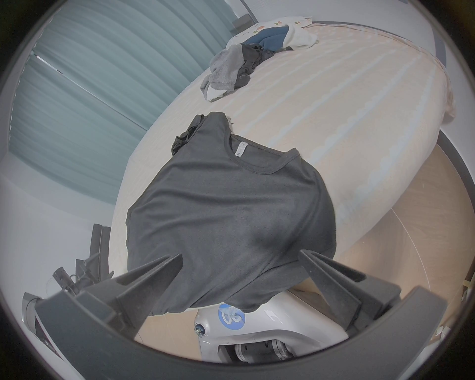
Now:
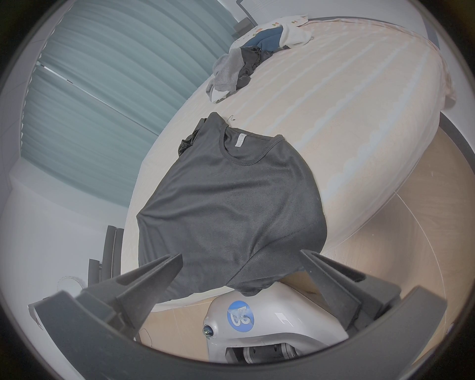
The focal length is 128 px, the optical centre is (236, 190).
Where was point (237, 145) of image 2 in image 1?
[236, 154]
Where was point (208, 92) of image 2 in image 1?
[202, 89]
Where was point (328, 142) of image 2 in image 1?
[339, 164]
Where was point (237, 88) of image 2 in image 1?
[236, 88]
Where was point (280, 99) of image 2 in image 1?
[285, 106]
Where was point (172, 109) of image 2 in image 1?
[163, 104]
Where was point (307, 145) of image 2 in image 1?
[317, 165]
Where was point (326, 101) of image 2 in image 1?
[336, 116]
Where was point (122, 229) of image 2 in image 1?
[108, 228]
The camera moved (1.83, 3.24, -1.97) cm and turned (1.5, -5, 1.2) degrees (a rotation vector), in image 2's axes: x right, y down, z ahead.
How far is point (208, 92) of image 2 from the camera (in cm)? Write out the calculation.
Match in image 1: (202, 89)
Lens distortion: too large to triangulate
Estimated depth ≈ 48.7 cm
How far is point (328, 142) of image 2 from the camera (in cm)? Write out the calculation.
Match in image 1: (339, 164)
Lens distortion: too large to triangulate
Estimated depth ≈ 14.5 cm
